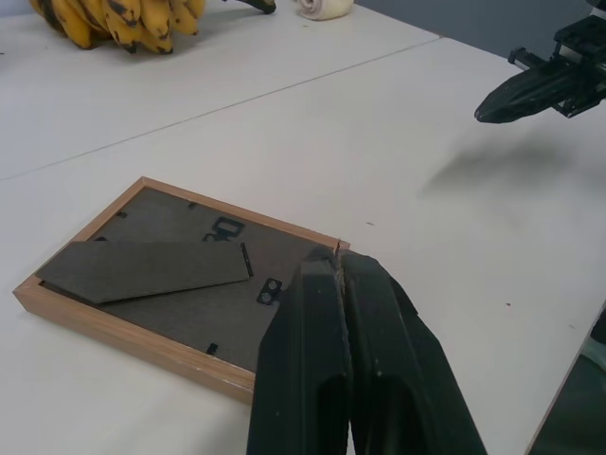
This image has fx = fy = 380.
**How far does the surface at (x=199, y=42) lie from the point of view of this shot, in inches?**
Looks like 20.0 in.

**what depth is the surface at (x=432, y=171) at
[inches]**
Close to 13.6 in.

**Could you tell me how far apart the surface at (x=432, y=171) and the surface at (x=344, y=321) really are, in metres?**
approx 0.308 m

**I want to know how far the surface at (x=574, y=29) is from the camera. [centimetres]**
Its depth is about 26.8 cm.

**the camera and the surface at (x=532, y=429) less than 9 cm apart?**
No.

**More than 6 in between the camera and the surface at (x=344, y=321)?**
No.

